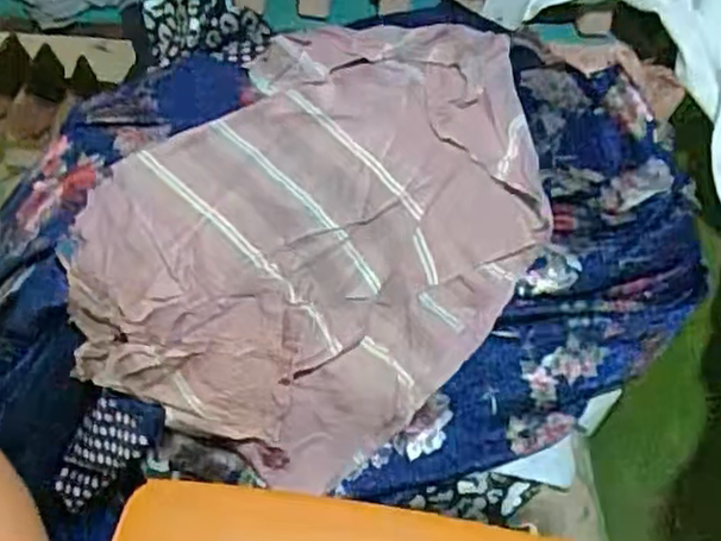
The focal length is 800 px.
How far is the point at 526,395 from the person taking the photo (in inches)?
32.62

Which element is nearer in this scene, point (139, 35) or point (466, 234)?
point (466, 234)

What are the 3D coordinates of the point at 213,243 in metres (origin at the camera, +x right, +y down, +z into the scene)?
(-0.143, -0.027, 0.774)

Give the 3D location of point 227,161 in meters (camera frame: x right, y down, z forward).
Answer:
(-0.138, -0.113, 0.824)

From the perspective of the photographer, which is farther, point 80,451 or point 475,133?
point 80,451

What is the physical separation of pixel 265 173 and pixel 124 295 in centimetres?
18.5

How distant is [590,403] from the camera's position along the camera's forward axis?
88.1 cm

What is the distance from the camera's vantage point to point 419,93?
84.8cm

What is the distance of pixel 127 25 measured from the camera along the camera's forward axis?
114.5cm

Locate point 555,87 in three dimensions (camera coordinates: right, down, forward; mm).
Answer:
(226, -214, 940)

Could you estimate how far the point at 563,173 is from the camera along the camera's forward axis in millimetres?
848

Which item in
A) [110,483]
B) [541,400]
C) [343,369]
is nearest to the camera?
[343,369]

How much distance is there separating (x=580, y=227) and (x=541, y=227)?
0.179 ft

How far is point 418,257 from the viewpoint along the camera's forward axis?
0.794 metres

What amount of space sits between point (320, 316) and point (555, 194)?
0.926 ft

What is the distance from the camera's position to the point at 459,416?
2.668 feet

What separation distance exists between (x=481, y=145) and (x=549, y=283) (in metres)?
0.158

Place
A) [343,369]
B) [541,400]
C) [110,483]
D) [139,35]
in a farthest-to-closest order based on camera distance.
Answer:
[139,35] → [110,483] → [541,400] → [343,369]

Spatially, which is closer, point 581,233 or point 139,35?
point 581,233

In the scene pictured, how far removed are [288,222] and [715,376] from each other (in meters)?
0.703

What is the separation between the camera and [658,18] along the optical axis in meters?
1.097

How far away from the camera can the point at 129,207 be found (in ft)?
2.684

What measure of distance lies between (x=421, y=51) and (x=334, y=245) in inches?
10.72
